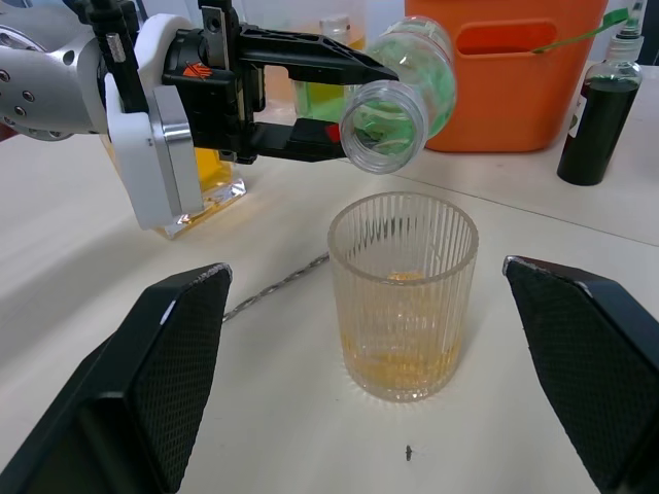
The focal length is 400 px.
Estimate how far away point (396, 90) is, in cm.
17.7
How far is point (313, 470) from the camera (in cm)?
19.7
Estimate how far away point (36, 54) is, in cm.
17.1
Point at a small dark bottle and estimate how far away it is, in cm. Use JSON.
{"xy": [612, 82], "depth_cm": 30.1}
